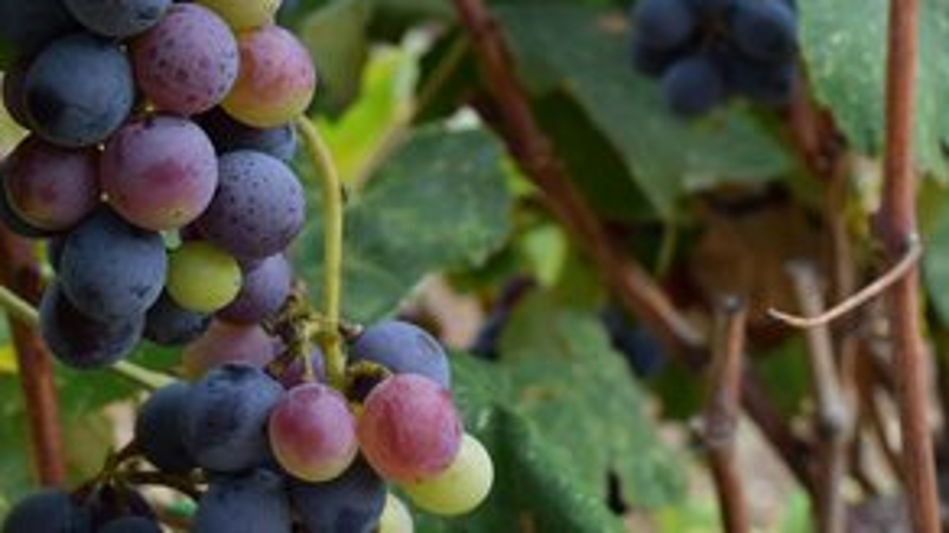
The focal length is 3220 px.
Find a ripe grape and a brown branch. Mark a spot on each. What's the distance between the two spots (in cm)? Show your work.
Ripe grape: pixel (112, 268), depth ≈ 42.2 cm
Brown branch: pixel (24, 336), depth ≈ 57.9 cm
Offset across the image ≈ 3.8 cm
Depth offset = 57.9 − 42.2 = 15.7 cm
Straight-line distance = √(offset across the image² + depth offset²) = √(3.8² + 15.7²) = 16.2 cm
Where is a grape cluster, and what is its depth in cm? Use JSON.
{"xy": [157, 34], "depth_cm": 41.9}
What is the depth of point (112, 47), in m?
0.418
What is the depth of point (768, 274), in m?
0.867
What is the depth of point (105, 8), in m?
0.410
